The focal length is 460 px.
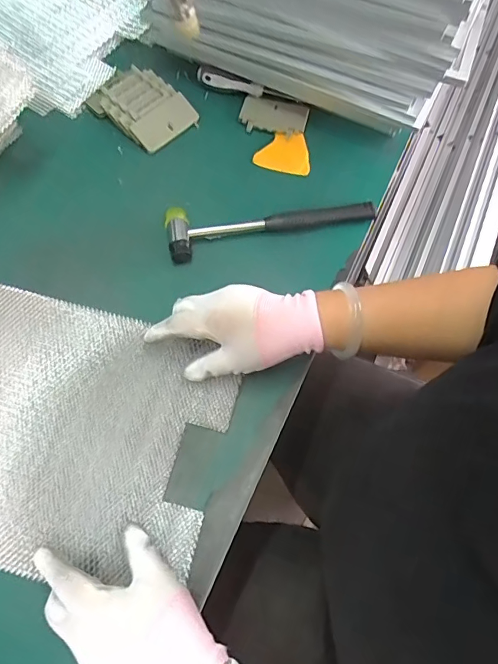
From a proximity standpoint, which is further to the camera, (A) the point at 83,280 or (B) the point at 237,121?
(B) the point at 237,121

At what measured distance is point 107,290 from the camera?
52.7cm

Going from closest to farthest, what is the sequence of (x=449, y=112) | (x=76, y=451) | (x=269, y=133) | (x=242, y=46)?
(x=76, y=451) → (x=242, y=46) → (x=269, y=133) → (x=449, y=112)

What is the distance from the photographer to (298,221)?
0.533m

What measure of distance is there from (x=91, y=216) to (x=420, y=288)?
14.95 inches

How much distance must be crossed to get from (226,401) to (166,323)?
0.098 metres

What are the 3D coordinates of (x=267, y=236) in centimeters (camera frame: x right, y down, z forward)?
(2.2, -11.1, 53.3)

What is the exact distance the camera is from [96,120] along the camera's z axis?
0.584 m

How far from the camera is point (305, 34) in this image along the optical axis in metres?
0.489

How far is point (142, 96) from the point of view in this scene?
1.869 ft

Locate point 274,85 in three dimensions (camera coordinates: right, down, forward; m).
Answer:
(0.031, -0.304, 0.563)

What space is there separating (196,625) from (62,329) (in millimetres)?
303

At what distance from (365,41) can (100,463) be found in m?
0.502

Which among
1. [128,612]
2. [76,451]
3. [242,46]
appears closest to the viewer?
[128,612]

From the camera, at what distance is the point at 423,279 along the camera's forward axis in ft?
1.466

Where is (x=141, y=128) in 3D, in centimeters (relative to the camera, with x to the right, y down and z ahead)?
(-13.2, -25.0, 56.0)

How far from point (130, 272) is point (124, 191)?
0.105 meters

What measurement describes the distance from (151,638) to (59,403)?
0.228 metres

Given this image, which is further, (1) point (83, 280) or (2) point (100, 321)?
(1) point (83, 280)

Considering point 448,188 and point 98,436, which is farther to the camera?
point 448,188

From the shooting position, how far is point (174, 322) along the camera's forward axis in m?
0.433

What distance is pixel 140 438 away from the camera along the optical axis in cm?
44.7

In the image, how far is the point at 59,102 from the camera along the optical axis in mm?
588
